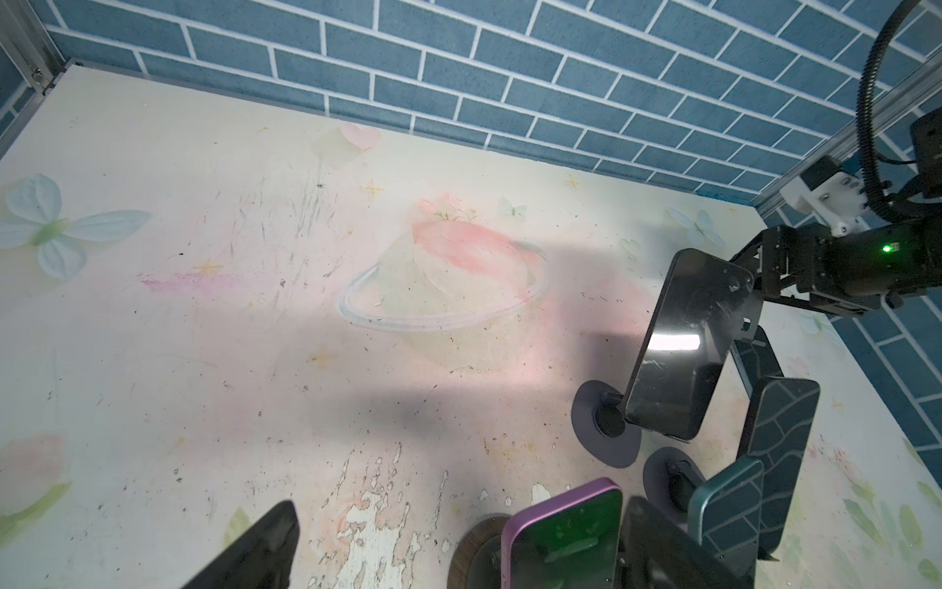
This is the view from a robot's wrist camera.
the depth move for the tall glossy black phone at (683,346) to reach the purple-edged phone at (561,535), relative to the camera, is closer
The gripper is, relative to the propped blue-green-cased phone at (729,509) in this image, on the left.
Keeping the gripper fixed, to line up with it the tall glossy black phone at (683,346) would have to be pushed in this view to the left.
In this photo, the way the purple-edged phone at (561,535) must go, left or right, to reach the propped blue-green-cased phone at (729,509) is right.
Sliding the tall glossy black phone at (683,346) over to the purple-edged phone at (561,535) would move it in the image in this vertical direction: down.
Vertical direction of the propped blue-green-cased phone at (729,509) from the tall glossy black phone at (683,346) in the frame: down
